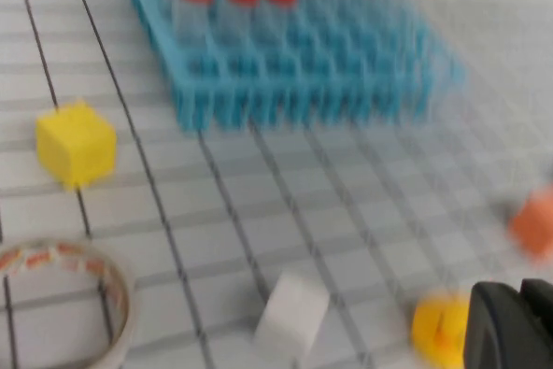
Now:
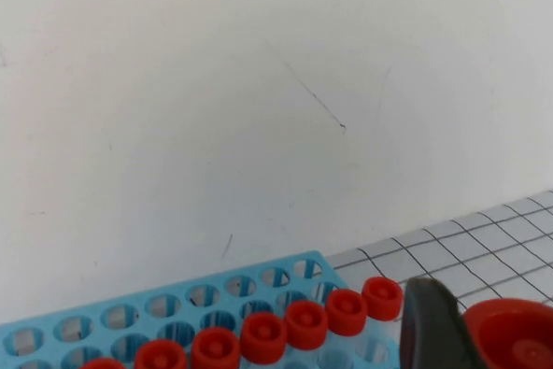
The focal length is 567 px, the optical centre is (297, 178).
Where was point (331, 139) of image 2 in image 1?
out of view
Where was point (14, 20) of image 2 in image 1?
out of view
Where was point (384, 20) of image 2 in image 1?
out of view
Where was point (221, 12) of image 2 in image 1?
out of view
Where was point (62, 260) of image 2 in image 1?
out of view
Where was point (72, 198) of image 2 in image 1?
out of view
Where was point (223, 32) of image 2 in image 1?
out of view
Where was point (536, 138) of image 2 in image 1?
out of view
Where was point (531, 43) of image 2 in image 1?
out of view
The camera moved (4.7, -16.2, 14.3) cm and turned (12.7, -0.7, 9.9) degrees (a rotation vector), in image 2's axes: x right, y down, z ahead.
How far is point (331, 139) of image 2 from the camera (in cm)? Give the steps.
In image 1: out of view, so can't triangulate
Depth ≈ 51.2 cm
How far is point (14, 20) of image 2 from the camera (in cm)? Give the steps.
In image 1: out of view, so can't triangulate
Depth ≈ 34.3 cm
